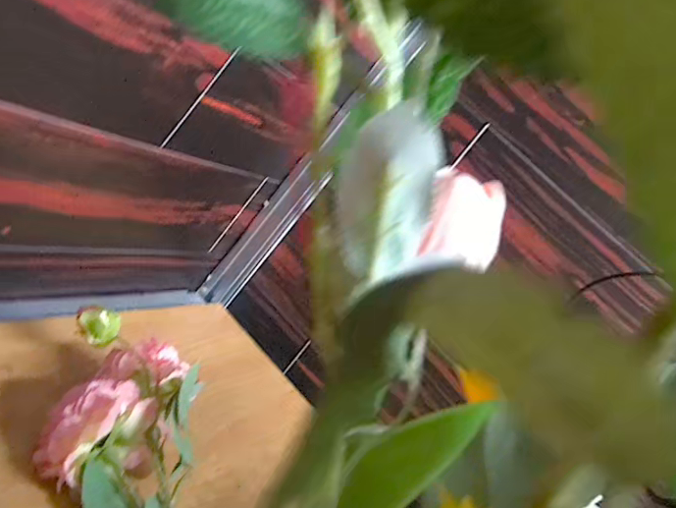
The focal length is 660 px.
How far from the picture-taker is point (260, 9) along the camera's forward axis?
5.88 inches

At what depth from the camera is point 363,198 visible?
0.465 ft

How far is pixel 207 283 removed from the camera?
836mm

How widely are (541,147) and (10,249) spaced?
556 mm

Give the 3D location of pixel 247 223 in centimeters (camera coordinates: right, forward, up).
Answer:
(-10.9, 82.0, 3.6)

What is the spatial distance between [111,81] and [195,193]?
0.688 feet

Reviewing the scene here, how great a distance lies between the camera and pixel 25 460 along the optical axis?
0.424 meters

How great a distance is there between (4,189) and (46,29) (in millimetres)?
118

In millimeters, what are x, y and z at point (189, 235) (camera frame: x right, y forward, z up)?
(-158, 719, 19)

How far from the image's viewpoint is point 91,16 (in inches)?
16.14

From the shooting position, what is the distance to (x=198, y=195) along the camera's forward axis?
66.7 cm

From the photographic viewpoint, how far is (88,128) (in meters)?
0.478

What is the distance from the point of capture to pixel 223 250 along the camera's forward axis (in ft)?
2.683

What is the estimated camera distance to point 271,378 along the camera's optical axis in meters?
0.757

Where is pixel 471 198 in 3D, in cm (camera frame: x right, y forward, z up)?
(3.8, 18.5, 1.5)
